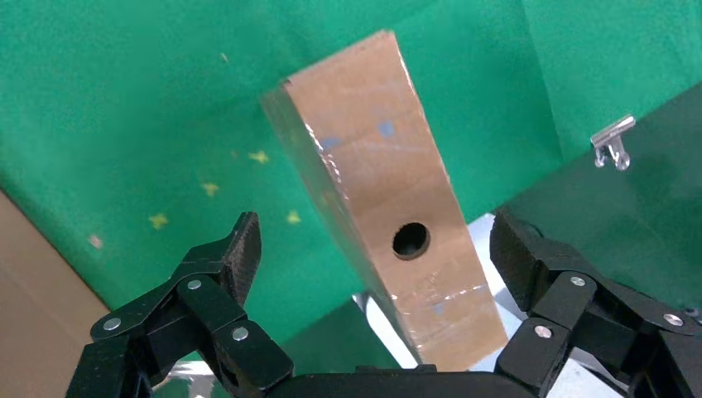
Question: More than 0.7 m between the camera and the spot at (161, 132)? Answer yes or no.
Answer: No.

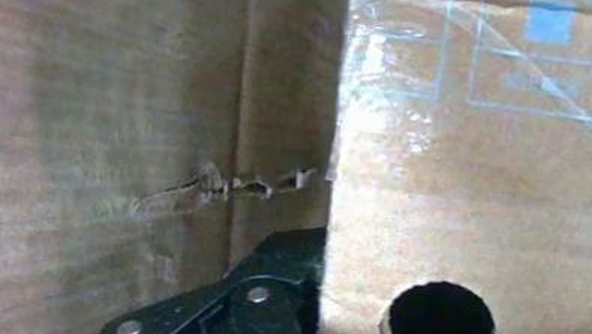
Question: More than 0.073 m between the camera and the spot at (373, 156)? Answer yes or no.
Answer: Yes.

